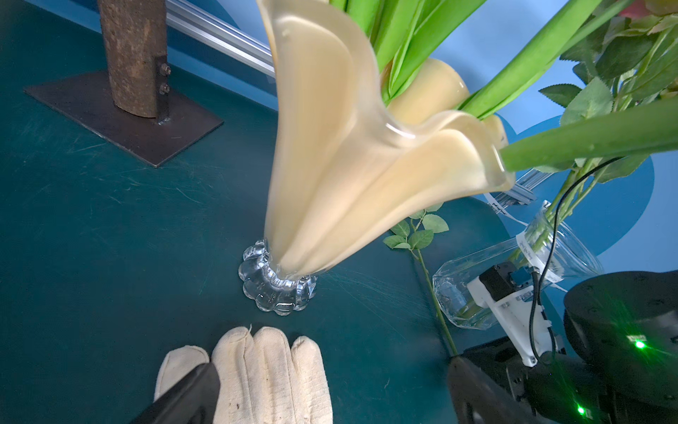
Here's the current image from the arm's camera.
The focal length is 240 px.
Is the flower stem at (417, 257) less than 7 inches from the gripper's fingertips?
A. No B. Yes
A. No
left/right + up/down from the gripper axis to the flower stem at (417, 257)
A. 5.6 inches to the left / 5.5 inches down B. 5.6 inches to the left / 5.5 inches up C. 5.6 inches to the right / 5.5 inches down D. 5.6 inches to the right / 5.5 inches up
C. 5.6 inches to the right / 5.5 inches down
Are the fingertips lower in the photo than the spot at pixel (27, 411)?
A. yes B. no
B. no
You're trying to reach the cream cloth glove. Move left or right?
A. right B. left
B. left
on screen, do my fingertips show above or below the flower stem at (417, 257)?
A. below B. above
A. below
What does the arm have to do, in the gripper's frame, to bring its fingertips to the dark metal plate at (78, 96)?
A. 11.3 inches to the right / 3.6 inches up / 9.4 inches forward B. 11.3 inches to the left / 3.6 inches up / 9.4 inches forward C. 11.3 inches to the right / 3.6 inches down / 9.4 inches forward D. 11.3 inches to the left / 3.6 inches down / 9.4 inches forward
B. 11.3 inches to the left / 3.6 inches up / 9.4 inches forward
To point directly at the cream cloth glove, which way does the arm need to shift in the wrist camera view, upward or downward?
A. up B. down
B. down
